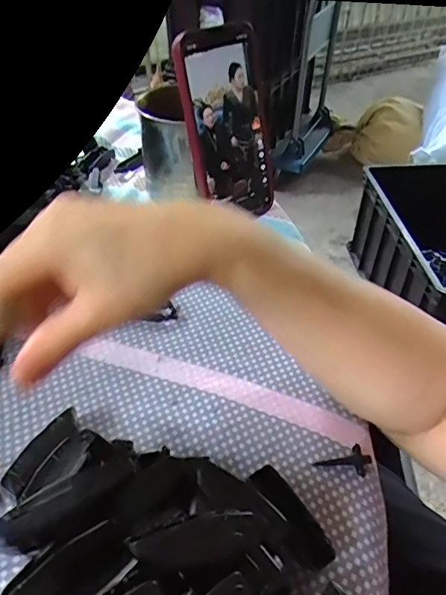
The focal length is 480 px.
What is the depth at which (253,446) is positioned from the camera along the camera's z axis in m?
0.285

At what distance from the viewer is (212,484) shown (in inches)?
9.28

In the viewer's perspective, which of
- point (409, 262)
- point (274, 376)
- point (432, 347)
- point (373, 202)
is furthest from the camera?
point (373, 202)

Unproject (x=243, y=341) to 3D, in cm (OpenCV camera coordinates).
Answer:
(1.5, 3.1, 34.5)

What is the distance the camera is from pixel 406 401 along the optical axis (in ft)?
0.901

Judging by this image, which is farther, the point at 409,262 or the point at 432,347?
the point at 409,262

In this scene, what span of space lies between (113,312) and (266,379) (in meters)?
0.137

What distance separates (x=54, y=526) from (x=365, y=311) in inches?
7.54

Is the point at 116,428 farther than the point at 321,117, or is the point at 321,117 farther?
the point at 321,117

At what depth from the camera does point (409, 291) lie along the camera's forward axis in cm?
126.6

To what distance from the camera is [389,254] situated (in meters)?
1.357

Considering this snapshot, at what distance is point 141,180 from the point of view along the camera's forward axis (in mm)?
494

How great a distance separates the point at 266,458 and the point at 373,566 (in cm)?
7.6

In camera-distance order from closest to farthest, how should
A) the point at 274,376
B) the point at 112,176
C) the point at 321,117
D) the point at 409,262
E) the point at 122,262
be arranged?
the point at 122,262
the point at 274,376
the point at 112,176
the point at 409,262
the point at 321,117

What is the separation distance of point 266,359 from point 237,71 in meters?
0.246

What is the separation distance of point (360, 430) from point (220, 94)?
28.6cm

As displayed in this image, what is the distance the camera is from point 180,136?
435 millimetres

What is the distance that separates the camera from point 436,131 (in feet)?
6.583

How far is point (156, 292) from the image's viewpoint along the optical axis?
0.217 meters

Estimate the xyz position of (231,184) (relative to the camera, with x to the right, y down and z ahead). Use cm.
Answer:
(0.8, -10.2, 43.1)

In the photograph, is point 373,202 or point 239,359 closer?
point 239,359

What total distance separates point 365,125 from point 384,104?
8.76 inches

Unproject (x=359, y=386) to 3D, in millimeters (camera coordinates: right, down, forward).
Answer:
(78, 51, 274)
